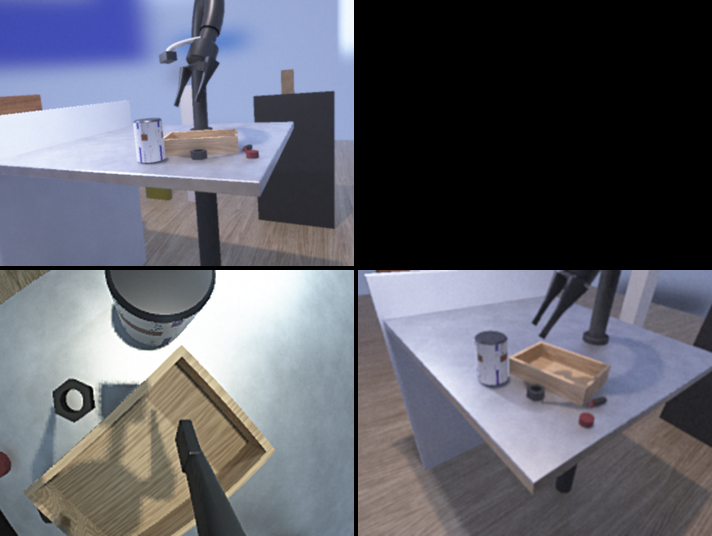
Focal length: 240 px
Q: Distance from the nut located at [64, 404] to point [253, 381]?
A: 20.7 cm
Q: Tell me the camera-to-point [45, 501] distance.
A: 20.8 cm
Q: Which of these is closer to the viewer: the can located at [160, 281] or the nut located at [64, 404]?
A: The can
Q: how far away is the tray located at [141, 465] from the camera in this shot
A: 25.2 cm
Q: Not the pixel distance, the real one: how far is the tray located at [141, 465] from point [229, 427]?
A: 10.3 cm
